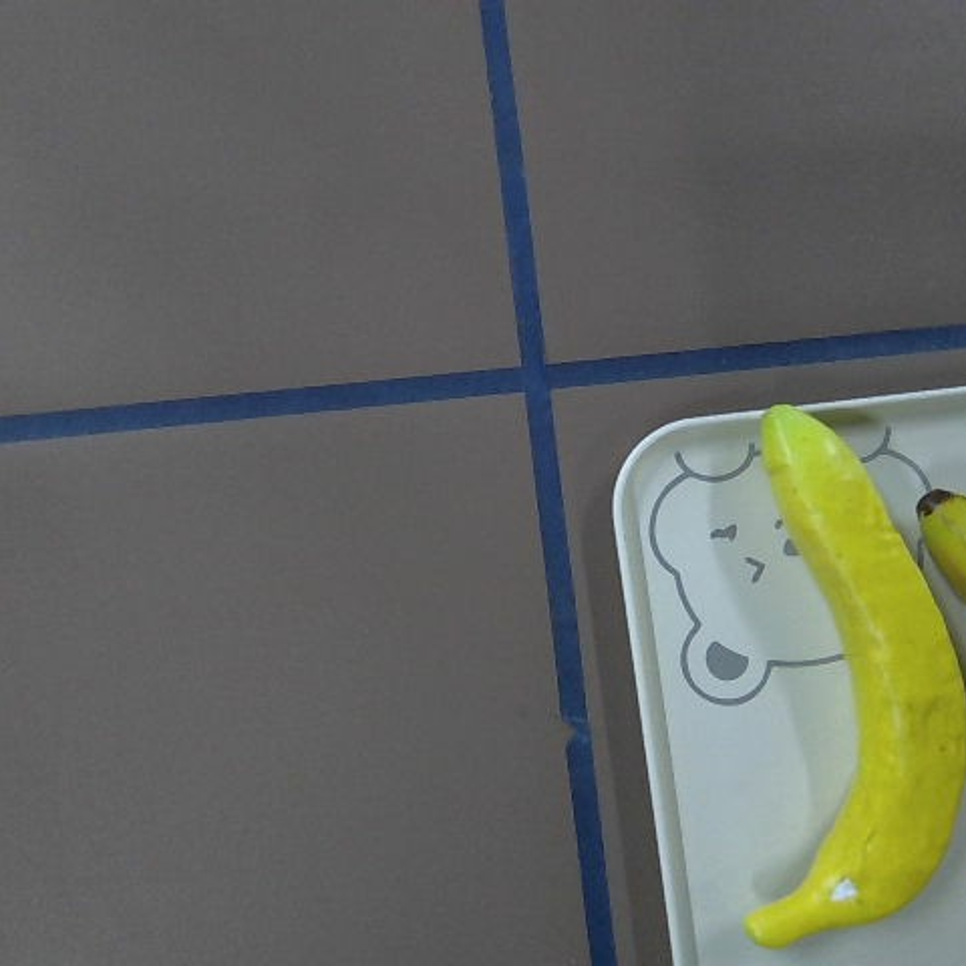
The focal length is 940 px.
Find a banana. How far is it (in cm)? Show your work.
Pixel: (886, 844)
Edge pixels: (854, 925), (870, 477)
Apparent size = √((870 − 854)² + (925 − 477)²) = 448 px
True size ≈ 16.2 cm
Distance = focal length × true size ÷ apparent size = 940 × 16.2 ÷ 448 = 34.0 cm
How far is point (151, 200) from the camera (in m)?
0.354
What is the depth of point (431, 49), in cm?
36.3
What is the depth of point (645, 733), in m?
0.350
